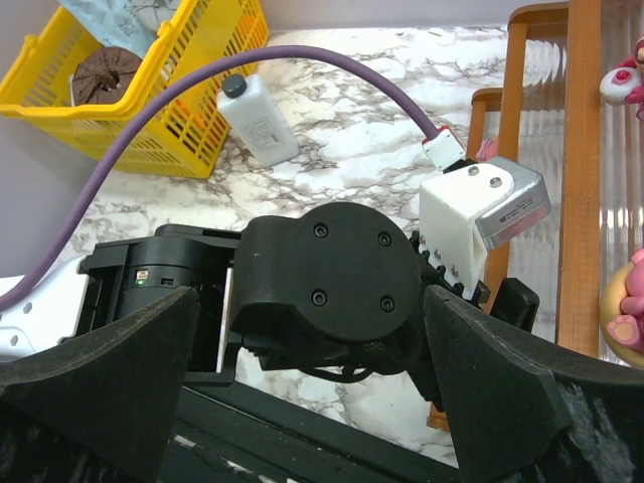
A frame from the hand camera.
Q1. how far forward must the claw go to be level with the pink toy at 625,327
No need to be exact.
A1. 1 cm

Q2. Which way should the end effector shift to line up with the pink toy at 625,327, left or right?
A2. Right

